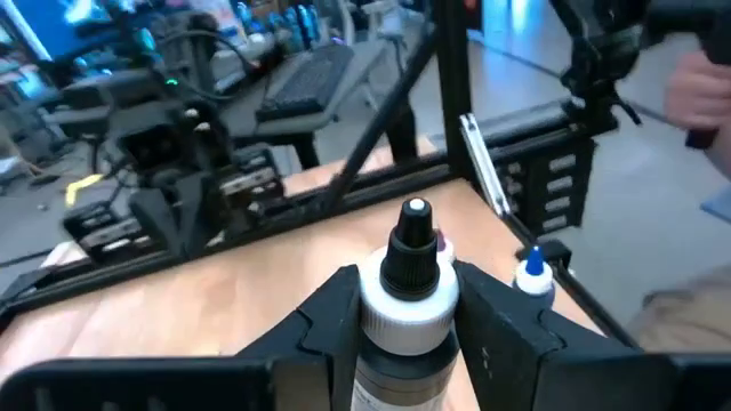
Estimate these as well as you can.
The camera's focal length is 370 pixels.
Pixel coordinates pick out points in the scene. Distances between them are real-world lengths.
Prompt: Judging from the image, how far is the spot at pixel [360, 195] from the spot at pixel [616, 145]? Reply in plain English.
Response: My estimate is 78.9 inches.

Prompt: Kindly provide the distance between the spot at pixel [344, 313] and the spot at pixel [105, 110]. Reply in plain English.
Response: approx 14.5 inches

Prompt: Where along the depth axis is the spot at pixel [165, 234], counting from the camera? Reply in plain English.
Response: It's roughly 11.5 inches from the lens.

